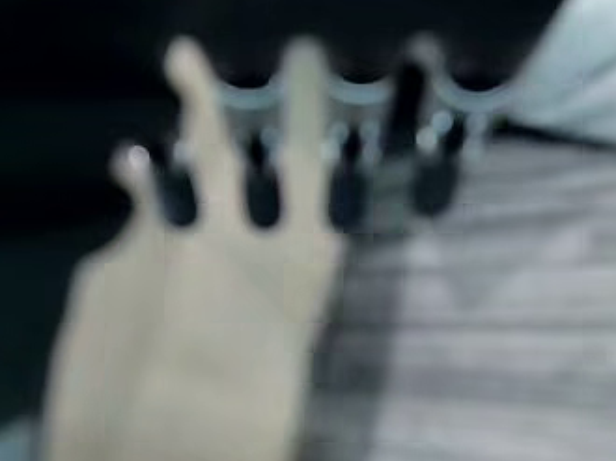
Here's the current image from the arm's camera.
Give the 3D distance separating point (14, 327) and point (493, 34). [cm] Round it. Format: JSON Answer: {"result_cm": 7}
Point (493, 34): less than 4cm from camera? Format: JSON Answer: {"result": false}
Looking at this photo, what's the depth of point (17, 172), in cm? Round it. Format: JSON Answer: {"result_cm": 6}
